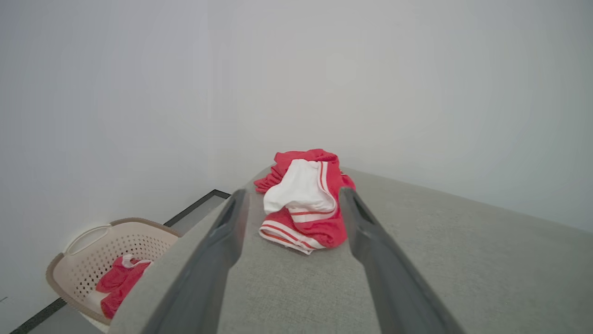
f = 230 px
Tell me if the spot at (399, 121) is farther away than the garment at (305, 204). Yes.
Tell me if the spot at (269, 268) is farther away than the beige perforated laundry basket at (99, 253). No.
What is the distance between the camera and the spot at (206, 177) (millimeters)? 996 millimeters.
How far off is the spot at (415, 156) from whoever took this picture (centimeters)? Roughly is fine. 66 centimeters.
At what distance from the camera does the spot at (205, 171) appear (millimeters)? 975 millimeters.
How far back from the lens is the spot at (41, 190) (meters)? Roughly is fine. 0.45 meters.
